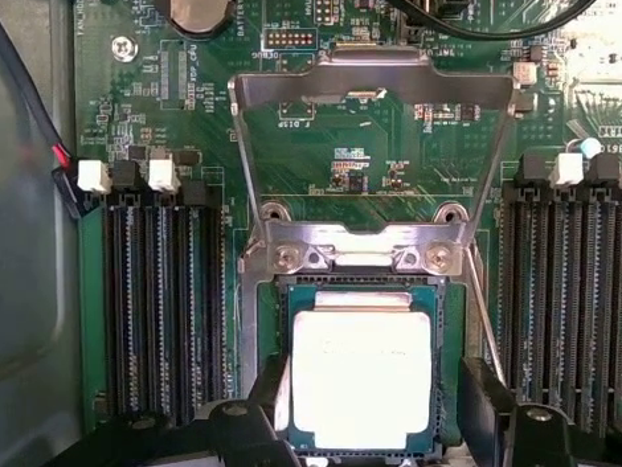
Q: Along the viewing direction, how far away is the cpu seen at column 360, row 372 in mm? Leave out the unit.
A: 160
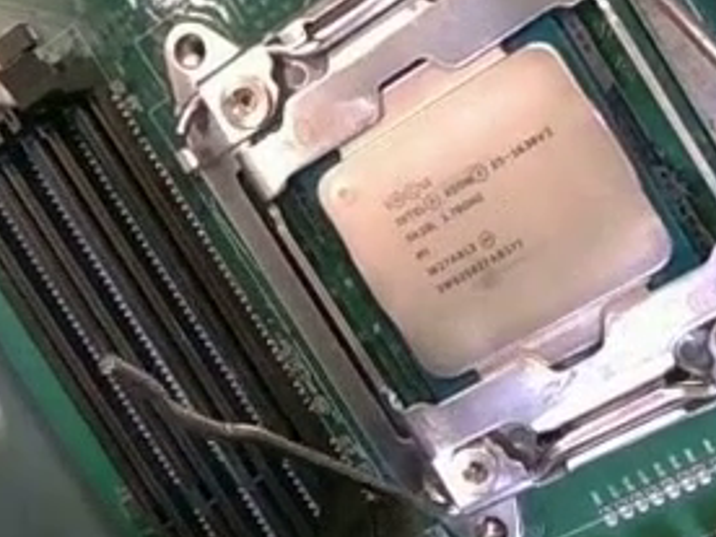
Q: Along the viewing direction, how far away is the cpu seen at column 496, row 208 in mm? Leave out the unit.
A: 156
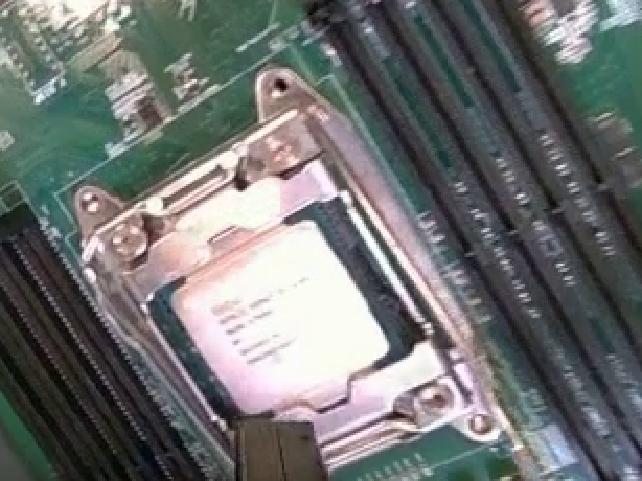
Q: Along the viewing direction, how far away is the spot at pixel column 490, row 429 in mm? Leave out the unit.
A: 208
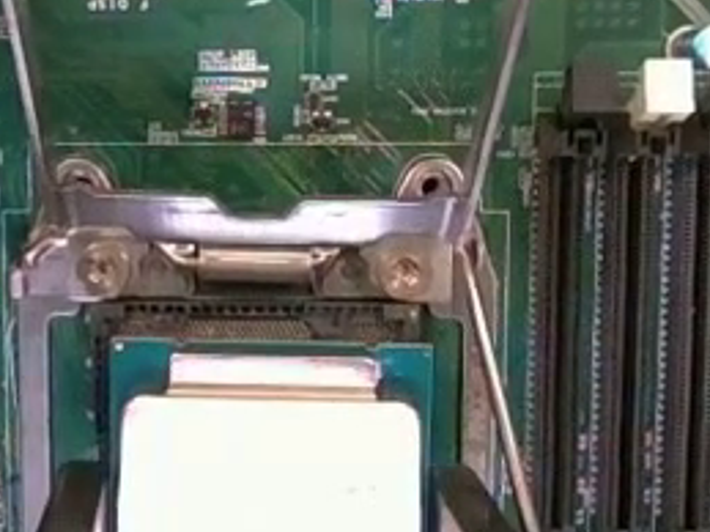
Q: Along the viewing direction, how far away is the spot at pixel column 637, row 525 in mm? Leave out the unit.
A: 181
